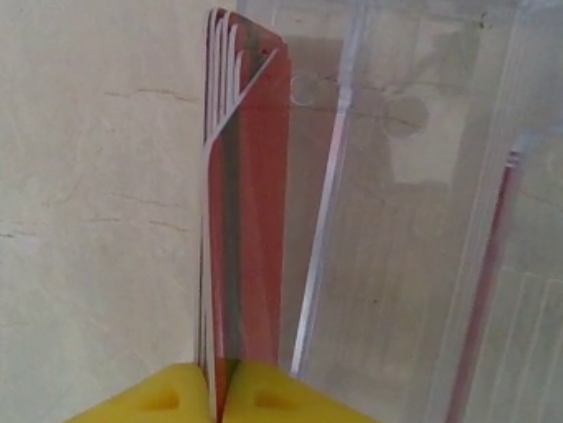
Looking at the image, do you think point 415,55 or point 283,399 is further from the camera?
point 415,55

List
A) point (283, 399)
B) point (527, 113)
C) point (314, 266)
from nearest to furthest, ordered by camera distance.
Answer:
point (283, 399), point (527, 113), point (314, 266)

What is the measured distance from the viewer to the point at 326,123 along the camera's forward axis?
0.14 meters

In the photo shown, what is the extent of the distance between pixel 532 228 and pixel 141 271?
90 mm

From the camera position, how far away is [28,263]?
6.84 inches

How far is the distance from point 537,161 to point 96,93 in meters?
0.10

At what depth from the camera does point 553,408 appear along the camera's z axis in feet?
0.45

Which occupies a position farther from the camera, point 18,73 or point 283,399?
point 18,73

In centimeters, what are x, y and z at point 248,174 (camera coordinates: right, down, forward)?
(-0.5, -0.5, 9.4)

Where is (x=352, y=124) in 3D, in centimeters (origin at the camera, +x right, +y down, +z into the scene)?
(1.5, -1.8, 13.8)

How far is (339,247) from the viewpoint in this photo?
14.5 centimetres

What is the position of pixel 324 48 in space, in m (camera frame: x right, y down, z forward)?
(0.009, -0.034, 0.137)

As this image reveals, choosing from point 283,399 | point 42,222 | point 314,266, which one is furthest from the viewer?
point 42,222

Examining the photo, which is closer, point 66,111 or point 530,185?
point 530,185

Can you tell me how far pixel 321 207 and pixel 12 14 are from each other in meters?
0.10

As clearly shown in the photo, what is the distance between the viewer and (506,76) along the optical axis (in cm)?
12.7

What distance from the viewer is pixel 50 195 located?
167mm

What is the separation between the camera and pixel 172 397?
8.2 centimetres

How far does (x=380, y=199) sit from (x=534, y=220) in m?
0.03

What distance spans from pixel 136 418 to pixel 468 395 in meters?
0.09

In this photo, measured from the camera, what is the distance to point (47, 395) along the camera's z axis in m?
0.18

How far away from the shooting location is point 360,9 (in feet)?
0.44

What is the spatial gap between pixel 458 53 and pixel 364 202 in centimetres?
3.6
